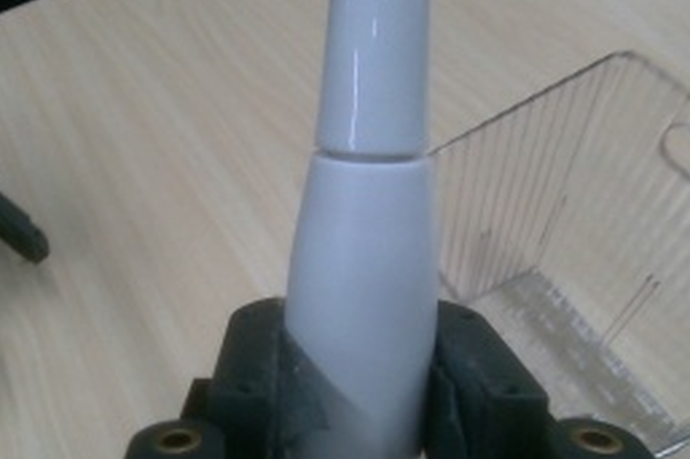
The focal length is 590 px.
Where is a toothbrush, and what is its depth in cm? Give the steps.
Location: (363, 256)
Edge pixels: (285, 305), (436, 306)
Size in the image = √((436 - 285)² + (306 - 305)²) = 151 px
True size ≈ 2.2 cm
Depth = focal length · true size / size in the image = 590 · 2.2 / 151 = 8.6 cm
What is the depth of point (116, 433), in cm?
26.6
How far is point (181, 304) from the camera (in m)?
0.297
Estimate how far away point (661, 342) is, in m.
0.235
